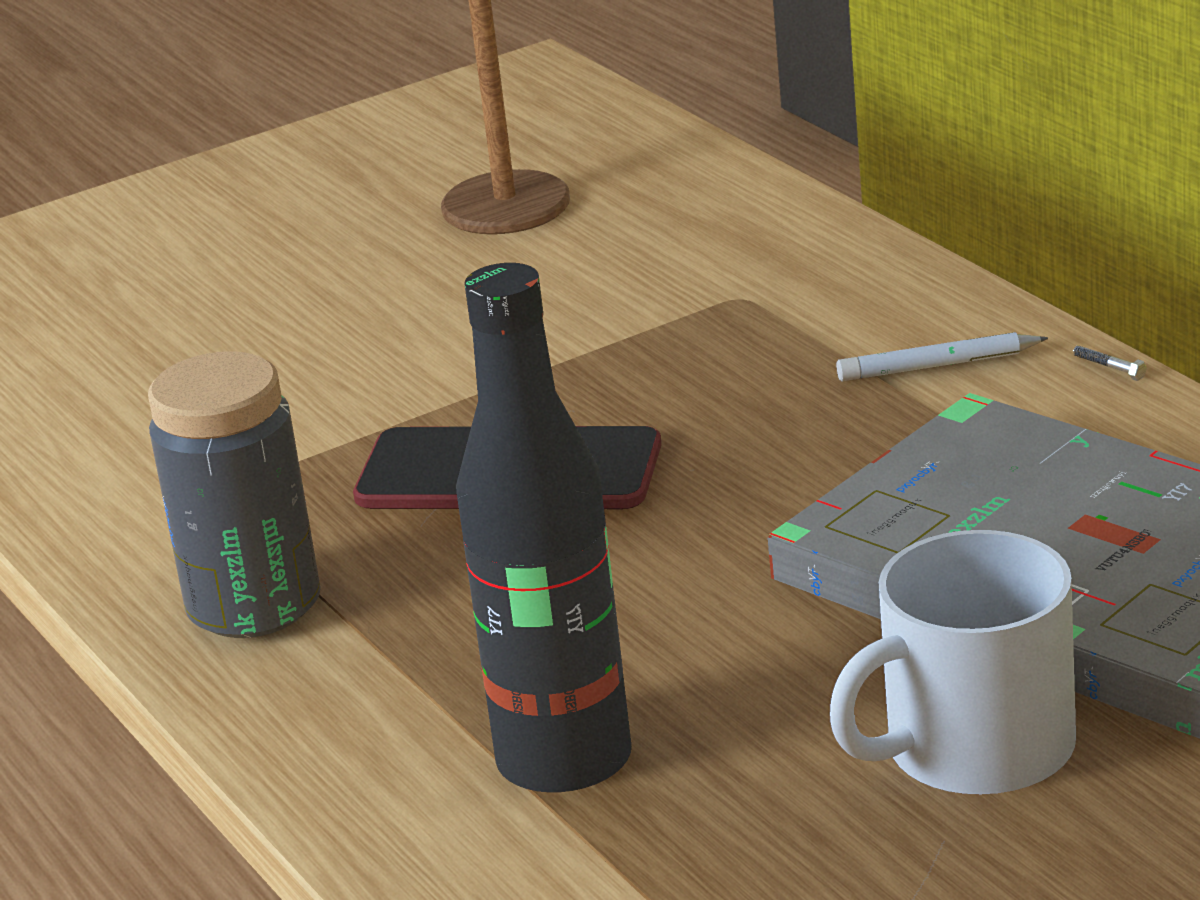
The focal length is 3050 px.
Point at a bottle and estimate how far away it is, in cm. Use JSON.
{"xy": [537, 554], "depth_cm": 124.7}
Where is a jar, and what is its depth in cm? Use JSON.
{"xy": [233, 494], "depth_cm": 139.3}
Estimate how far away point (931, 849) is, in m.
1.245
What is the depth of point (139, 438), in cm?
162.6
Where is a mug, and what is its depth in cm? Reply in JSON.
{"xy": [970, 679], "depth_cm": 124.6}
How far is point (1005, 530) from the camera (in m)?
1.408
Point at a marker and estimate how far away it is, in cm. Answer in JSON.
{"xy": [935, 355], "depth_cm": 159.3}
